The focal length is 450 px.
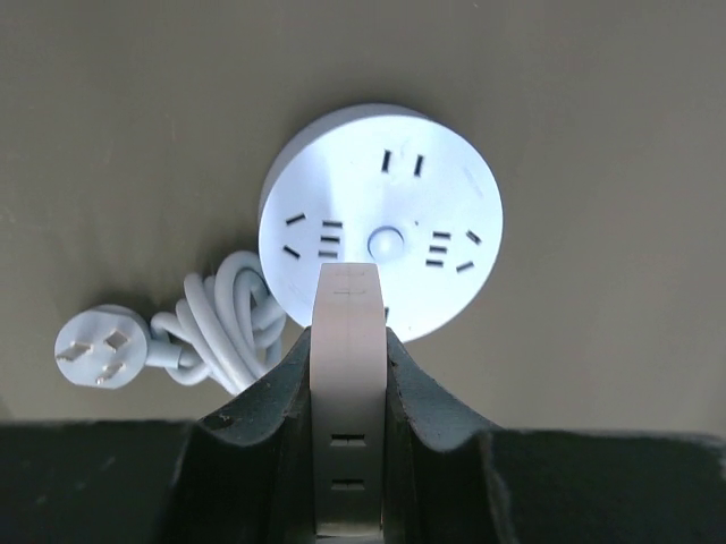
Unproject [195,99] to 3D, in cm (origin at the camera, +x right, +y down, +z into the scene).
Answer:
(-6.4, -6.8, 17.0)

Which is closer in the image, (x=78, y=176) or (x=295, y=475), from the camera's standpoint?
(x=295, y=475)

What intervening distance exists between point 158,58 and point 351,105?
7.4 cm

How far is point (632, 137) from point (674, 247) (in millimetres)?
76

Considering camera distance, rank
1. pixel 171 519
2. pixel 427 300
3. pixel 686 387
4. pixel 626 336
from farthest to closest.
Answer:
pixel 686 387 > pixel 626 336 > pixel 427 300 > pixel 171 519

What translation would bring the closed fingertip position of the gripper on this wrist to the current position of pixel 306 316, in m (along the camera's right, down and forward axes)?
(-0.020, -0.003, 0.038)

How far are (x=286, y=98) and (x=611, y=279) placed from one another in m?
0.20

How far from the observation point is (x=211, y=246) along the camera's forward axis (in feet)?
0.65

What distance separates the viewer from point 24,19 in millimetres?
150

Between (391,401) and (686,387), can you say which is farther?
(686,387)

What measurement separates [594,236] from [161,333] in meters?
0.22

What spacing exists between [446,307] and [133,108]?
15.1 cm

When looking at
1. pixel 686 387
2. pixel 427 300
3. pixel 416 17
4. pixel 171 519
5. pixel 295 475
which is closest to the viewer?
pixel 171 519

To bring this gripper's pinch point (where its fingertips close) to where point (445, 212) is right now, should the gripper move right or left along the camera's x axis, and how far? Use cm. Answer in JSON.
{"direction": "right", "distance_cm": 3.6}

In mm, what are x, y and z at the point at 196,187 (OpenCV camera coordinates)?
(-70, -37, 186)

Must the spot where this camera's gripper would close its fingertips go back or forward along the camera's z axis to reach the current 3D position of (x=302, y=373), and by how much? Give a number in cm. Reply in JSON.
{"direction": "back", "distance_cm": 4.7}

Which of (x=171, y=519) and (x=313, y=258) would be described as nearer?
(x=171, y=519)

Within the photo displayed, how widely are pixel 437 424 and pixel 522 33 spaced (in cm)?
16.9

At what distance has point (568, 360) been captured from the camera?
10.67 inches

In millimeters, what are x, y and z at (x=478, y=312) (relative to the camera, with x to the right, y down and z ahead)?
(62, 20, 241)

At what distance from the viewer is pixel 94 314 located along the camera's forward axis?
0.19 meters

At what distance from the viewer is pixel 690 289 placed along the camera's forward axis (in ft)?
0.85

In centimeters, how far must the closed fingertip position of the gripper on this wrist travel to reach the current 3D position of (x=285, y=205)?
5.6

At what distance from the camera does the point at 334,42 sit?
16.8 centimetres

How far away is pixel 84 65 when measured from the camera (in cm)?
15.9

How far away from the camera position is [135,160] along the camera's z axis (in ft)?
0.58

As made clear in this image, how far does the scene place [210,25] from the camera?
0.523 ft
